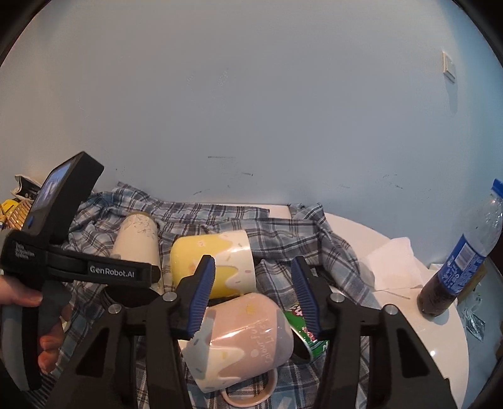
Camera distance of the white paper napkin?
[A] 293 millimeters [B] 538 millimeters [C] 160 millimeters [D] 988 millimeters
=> A
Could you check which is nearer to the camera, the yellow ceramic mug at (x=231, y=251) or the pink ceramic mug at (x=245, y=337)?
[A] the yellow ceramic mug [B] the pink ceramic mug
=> B
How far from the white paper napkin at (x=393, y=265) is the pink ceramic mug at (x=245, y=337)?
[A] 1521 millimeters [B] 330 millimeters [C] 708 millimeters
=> B
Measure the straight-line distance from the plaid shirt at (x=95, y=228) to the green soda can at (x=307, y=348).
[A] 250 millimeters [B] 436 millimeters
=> B
